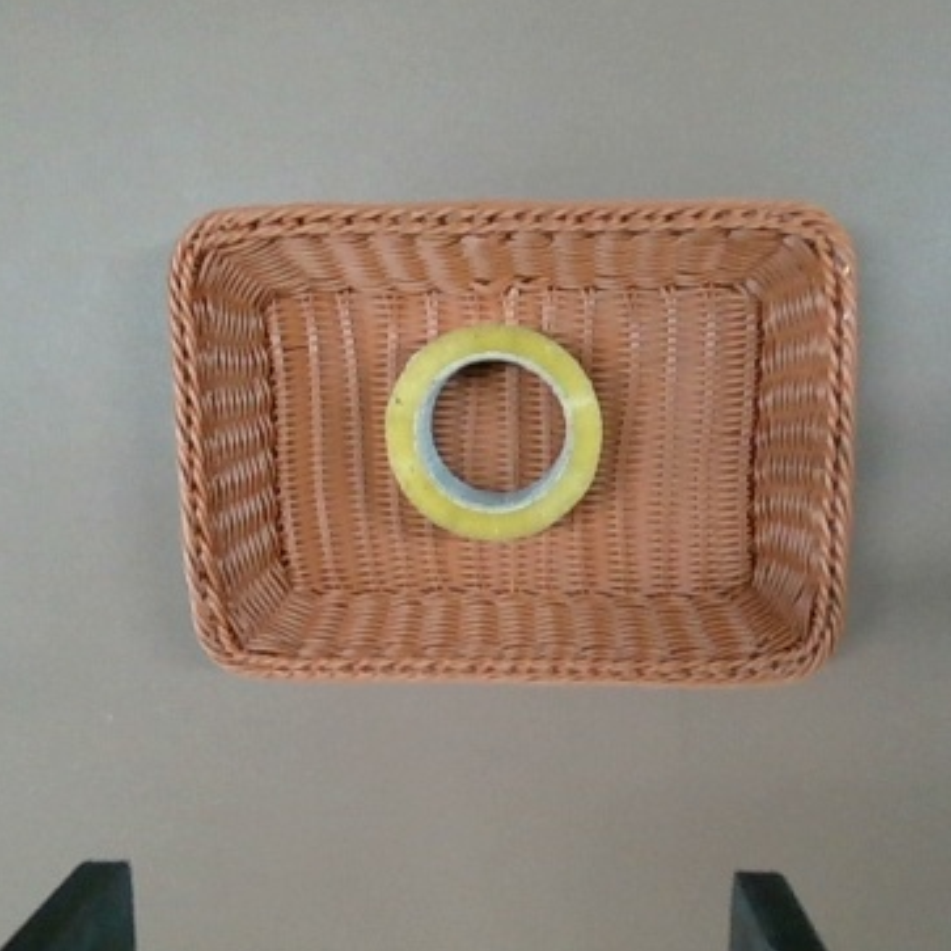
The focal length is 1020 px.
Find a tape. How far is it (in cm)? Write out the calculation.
Pixel: (470, 512)
Edge pixels: (386, 433), (601, 433)
Apparent size = 601 - 386 = 215 px
Physical size ≈ 11.2 cm
Depth = focal length × physical size / apparent size = 1020 × 11.2 / 215 = 53.1 cm
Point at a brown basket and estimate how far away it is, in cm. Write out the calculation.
Pixel: (708, 315)
Edge pixels: (179, 442), (850, 442)
Apparent size = 850 - 179 = 671 px
Physical size ≈ 34.3 cm
Depth = focal length × physical size / apparent size = 1020 × 34.3 / 671 = 52.1 cm
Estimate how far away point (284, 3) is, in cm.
54.8
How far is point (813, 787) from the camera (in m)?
0.609
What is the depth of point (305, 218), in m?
0.510
